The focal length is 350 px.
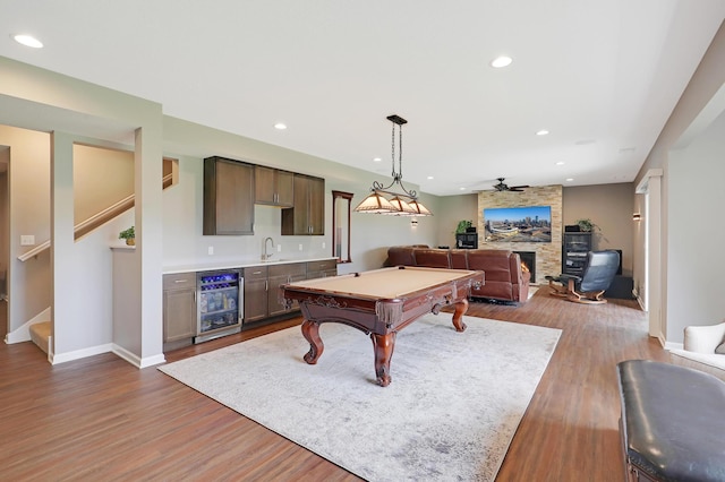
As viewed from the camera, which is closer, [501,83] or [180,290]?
[501,83]

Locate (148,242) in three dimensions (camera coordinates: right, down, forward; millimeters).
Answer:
(-2116, 17, 3455)

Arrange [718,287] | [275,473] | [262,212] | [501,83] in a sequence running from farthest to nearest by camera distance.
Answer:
[262,212] > [718,287] > [501,83] > [275,473]

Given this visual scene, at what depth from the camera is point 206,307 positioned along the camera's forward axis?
4277 mm

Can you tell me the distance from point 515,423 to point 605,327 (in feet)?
11.4

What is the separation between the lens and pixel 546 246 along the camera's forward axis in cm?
948

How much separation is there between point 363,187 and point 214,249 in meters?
3.55

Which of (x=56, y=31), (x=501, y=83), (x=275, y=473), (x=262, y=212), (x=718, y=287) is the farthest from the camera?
(x=262, y=212)

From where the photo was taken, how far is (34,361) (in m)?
3.56

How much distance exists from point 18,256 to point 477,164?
7.00m

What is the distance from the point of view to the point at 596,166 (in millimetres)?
6793

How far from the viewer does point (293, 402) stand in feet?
8.91

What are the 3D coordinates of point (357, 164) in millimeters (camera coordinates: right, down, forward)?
(-97, -1451, 6613)

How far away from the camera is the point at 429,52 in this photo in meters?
2.57

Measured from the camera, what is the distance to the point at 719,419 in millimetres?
1477

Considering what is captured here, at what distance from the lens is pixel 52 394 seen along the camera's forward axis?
112 inches

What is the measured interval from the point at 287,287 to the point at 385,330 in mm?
1127

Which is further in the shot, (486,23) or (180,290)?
(180,290)

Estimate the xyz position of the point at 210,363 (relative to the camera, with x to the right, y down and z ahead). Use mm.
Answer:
(-1531, 1235, 3502)

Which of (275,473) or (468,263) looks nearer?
(275,473)

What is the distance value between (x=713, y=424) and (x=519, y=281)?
5.05 meters

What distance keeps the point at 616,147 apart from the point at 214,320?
247 inches

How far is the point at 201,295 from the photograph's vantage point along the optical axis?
13.8ft
